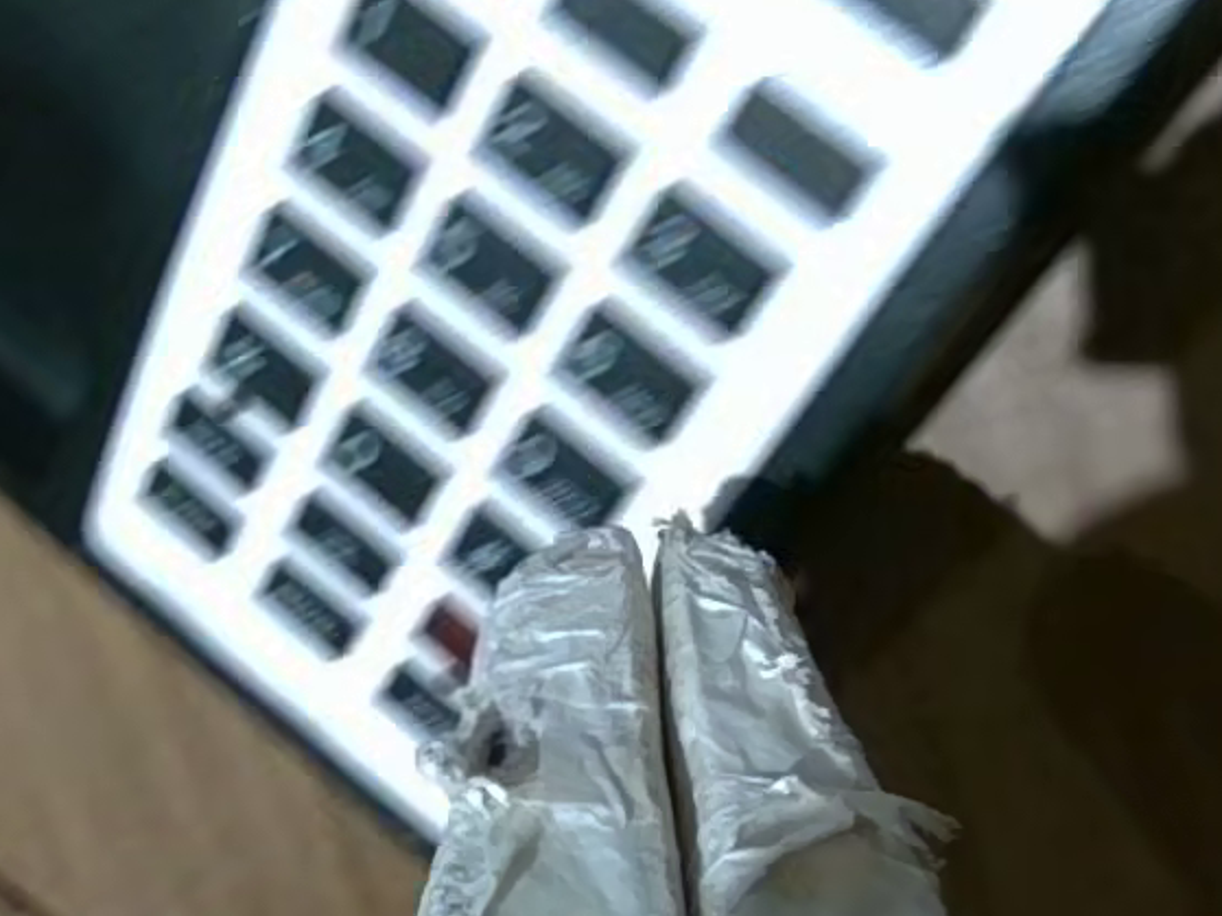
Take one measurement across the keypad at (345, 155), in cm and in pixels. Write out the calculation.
Actual span ≈ 1.5 cm
Edge pixels: (306, 122), (403, 204)
Span in pixels = √((403 - 306)² + (204 - 122)²) = 127 px
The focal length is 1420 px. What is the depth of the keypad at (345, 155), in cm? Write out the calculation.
Depth = focal length · actual span / span in pixels = 1420 · 1.5 / 127 = 16.8 cm
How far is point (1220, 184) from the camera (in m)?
0.156
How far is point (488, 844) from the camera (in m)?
0.086
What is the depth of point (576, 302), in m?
0.148
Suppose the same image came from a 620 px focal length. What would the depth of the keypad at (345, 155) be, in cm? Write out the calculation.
Depth = focal length · actual span / span in pixels = 620 · 1.5 / 127 = 7.3 cm
